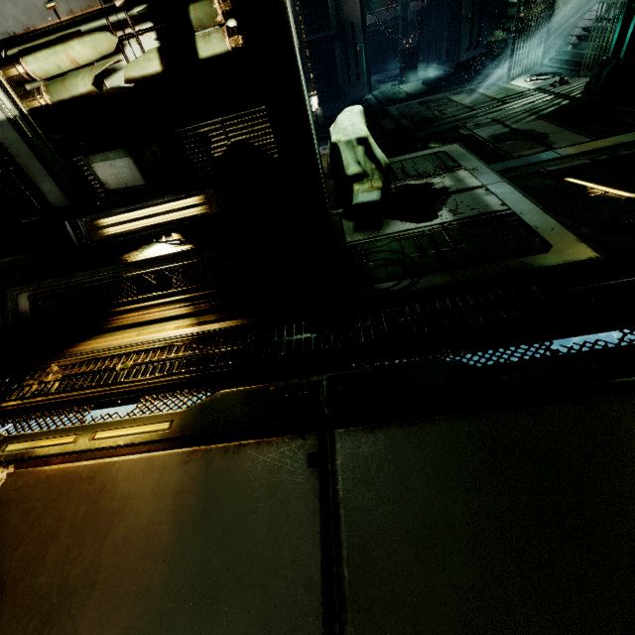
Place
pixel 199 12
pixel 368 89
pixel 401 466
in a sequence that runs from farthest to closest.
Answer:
pixel 368 89
pixel 199 12
pixel 401 466

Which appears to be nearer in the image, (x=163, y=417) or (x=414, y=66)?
(x=163, y=417)

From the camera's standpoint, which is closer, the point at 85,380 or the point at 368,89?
the point at 85,380

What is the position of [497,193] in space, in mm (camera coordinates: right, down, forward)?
(2092, -1435, 3688)

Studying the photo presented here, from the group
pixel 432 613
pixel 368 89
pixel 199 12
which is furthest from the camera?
pixel 368 89

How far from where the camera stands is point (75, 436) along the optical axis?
236cm

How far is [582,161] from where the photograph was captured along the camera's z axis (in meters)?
4.91

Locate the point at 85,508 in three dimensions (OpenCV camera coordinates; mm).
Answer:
(-1442, 1189, 1977)

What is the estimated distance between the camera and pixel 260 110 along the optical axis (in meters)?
4.22

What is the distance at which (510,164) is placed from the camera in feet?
18.5

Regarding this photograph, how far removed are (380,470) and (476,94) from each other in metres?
11.6

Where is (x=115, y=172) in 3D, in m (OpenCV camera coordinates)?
(-2.35, -1.69, 3.69)

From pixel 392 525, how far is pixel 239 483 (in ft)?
2.92

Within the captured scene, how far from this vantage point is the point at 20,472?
2.28 metres

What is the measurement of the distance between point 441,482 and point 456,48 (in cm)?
1719

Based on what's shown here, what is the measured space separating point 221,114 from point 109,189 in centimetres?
169

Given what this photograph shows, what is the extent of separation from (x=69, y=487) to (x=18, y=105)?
4757 mm

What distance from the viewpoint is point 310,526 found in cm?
164

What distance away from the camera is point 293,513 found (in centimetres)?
170

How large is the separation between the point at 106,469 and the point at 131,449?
0.18m

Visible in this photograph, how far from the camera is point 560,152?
5.56 meters

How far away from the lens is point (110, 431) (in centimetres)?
232

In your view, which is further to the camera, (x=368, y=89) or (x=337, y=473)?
(x=368, y=89)
